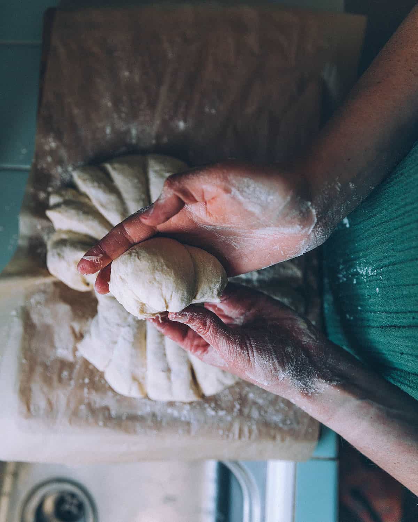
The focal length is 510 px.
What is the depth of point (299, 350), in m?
0.414
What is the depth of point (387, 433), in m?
0.397
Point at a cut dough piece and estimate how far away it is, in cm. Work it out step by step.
Location: (164, 277)
Opposite edges: (109, 281), (225, 275)
Apparent size = sqrt((225 - 109)**2 + (281 - 275)**2) = 116 px
True size ~ 8.2 cm
Depth = focal length * true size / apparent size = 510 * 8.2 / 116 = 36.1 cm
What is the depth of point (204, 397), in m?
0.513
